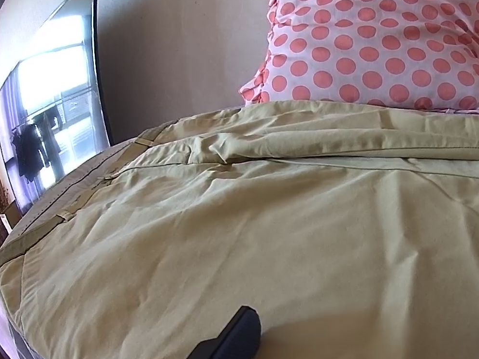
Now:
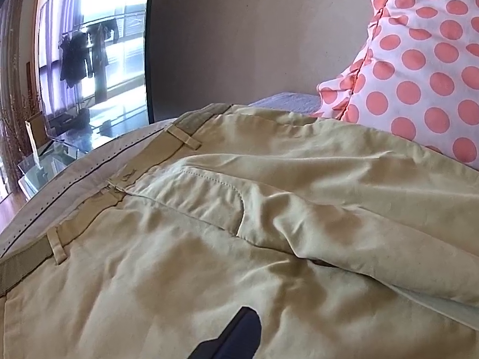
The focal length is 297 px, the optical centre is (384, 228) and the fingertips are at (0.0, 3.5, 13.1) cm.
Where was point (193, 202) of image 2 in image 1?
[159, 158]
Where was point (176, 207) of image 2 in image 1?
[148, 165]
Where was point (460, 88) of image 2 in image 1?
[335, 52]
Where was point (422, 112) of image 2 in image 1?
[311, 78]
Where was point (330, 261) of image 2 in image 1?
[242, 152]
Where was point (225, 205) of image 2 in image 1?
[179, 152]
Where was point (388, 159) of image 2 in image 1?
[291, 113]
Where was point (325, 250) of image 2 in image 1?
[238, 145]
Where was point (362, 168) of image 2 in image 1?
[271, 121]
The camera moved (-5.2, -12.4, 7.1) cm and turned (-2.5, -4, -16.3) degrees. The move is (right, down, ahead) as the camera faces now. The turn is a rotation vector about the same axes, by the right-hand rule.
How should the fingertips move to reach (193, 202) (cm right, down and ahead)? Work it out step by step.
In image 1: (159, 158)
Lens distortion: too large to triangulate
Depth by eye ≈ 17.4 cm
Right of the camera ≈ -13.2 cm
Down from the camera ≈ -1.8 cm
Offset = (right, down, depth) - fingertips = (-13.2, -1.8, 17.4) - (0.0, 3.5, 13.1) = (-13.2, -5.3, 4.3) cm
Would the fingertips close on that exact spot? no
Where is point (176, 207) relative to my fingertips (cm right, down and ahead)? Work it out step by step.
In image 1: (148, 165)
Lens distortion: too large to triangulate
Depth by eye ≈ 16.8 cm
Right of the camera ≈ -14.4 cm
Down from the camera ≈ -1.4 cm
Offset = (right, down, depth) - fingertips = (-14.4, -1.4, 16.8) - (0.0, 3.5, 13.1) = (-14.4, -4.9, 3.7) cm
Would the fingertips close on that exact spot? no
